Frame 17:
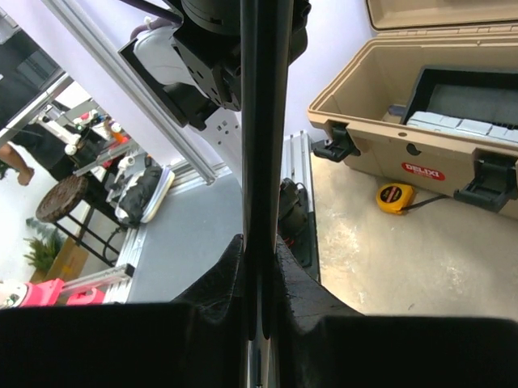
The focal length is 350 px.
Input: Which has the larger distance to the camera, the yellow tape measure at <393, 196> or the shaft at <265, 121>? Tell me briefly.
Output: It's the yellow tape measure.
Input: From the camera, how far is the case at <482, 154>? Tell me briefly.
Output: The case at <482, 154> sits about 440mm away.
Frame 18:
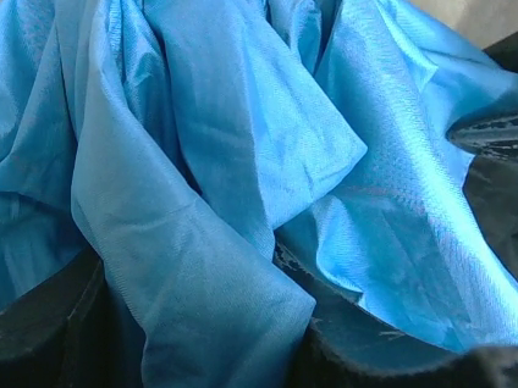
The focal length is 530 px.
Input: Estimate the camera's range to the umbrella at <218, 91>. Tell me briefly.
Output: 105mm.
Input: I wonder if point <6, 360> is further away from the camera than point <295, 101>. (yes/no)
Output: No.
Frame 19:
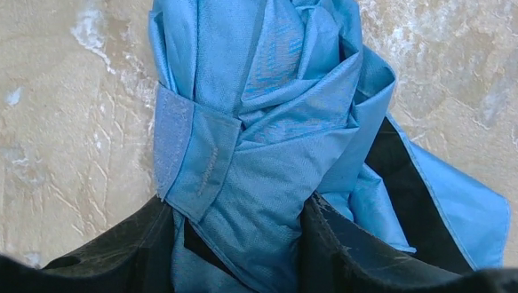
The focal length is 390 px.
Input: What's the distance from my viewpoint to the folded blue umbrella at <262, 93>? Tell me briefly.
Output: 105mm, roughly.
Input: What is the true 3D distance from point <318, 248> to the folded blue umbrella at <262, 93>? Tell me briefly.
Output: I'd say 44mm.
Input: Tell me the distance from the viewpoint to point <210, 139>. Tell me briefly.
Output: Approximately 106mm.
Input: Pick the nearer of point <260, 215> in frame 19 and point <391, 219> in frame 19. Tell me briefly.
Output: It looks like point <260, 215> in frame 19 is nearer.
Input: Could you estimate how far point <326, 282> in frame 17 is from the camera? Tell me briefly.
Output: Estimated at 627mm.
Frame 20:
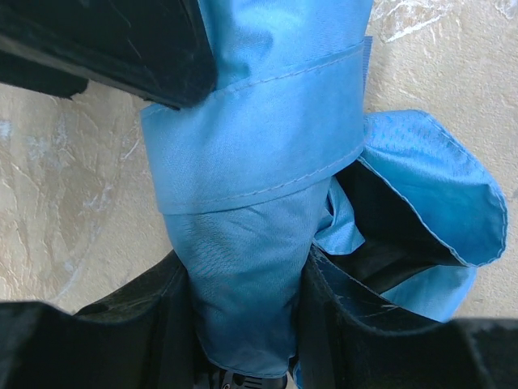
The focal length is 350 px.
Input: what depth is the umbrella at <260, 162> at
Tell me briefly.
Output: Somewhere near 87mm.
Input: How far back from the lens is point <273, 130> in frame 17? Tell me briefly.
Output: It's roughly 86mm from the lens.
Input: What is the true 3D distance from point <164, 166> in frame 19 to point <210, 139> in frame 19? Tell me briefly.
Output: Around 19mm, point to point.
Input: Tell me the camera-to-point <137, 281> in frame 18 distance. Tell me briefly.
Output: Roughly 93mm.
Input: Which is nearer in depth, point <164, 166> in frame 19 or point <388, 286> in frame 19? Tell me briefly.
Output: It looks like point <388, 286> in frame 19 is nearer.
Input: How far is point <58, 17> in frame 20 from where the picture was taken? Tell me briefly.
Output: Looks like 50mm.
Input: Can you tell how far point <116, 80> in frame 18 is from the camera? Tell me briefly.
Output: It's 102mm away.
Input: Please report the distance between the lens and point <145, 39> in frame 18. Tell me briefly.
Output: Roughly 109mm.
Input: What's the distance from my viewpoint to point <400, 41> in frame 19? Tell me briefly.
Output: Close to 155mm.
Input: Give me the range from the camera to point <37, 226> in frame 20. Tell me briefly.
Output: Close to 161mm.
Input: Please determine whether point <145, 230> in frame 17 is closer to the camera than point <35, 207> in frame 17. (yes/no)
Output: Yes.
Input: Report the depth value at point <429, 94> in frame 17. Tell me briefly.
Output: Its depth is about 666mm.
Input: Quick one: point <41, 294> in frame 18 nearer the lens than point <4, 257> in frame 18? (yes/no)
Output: Yes.
